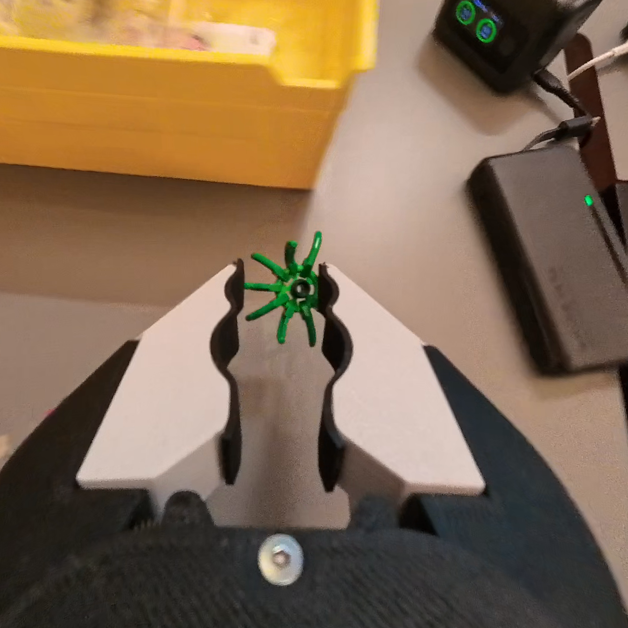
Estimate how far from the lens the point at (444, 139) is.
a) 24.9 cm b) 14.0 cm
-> a
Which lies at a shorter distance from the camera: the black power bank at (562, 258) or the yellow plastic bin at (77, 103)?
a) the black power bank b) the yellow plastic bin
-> b
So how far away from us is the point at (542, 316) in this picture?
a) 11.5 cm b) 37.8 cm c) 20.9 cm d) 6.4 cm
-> c
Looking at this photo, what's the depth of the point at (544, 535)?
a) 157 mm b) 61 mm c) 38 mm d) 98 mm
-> b
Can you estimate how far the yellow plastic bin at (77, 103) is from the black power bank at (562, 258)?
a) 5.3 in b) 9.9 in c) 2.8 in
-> b
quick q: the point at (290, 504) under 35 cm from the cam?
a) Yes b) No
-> a
